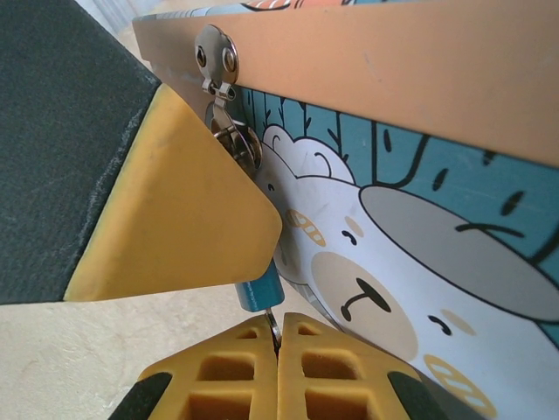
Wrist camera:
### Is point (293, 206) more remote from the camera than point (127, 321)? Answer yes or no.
no

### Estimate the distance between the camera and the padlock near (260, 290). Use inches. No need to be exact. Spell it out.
three inches

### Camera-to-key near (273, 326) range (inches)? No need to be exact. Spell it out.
three inches

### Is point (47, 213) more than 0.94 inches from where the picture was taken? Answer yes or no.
yes

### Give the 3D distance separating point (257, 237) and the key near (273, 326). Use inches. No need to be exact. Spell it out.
one inch

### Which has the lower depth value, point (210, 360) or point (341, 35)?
point (341, 35)

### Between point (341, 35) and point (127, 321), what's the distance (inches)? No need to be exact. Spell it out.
nine inches

